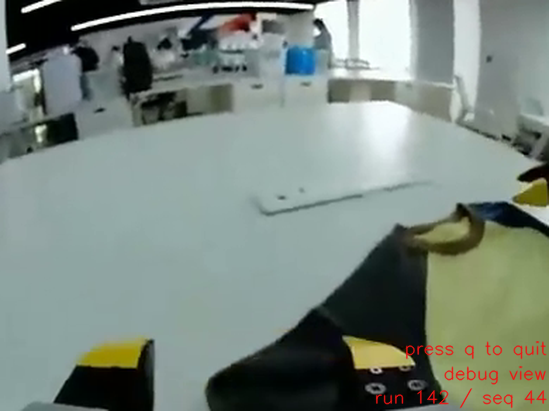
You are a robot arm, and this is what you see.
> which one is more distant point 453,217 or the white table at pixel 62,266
Point 453,217.
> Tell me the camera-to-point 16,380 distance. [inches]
5.2 inches.
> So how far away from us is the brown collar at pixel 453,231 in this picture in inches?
11.5 inches.
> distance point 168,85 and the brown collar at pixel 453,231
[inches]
89.8 inches.
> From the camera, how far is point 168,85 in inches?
82.3 inches.
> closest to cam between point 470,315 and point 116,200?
Point 470,315.
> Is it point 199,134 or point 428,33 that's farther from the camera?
Point 428,33.
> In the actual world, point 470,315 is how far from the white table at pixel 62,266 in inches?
15.5 inches.
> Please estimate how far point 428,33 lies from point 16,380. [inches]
182.5 inches.
